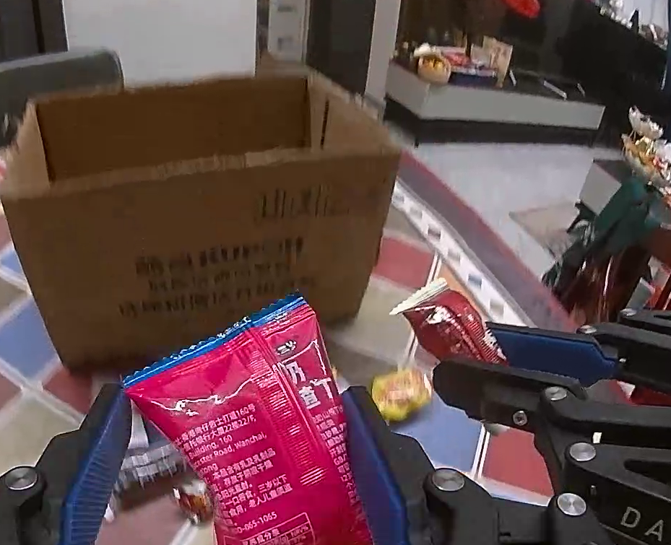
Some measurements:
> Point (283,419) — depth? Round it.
0.1m.
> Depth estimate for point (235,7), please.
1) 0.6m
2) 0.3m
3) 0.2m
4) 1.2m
4
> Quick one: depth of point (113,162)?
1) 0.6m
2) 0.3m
2
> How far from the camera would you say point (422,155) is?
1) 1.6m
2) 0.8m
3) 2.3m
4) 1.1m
3
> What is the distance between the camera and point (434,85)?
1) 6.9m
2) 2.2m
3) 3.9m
2
